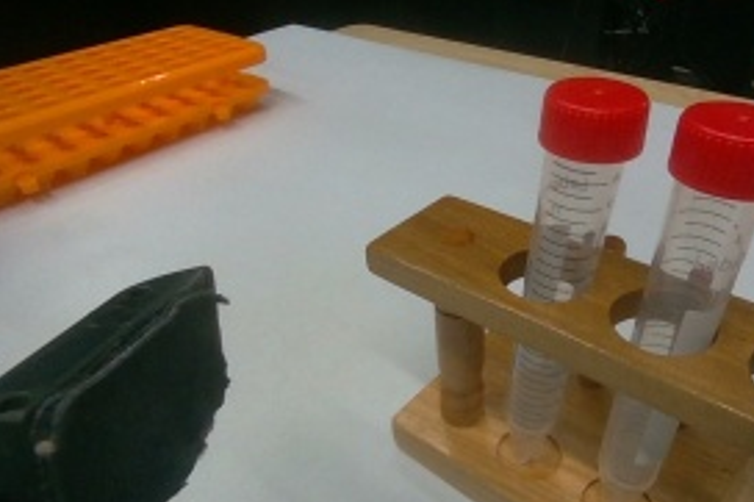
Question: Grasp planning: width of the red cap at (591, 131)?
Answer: 20 mm

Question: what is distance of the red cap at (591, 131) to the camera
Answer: 112 mm

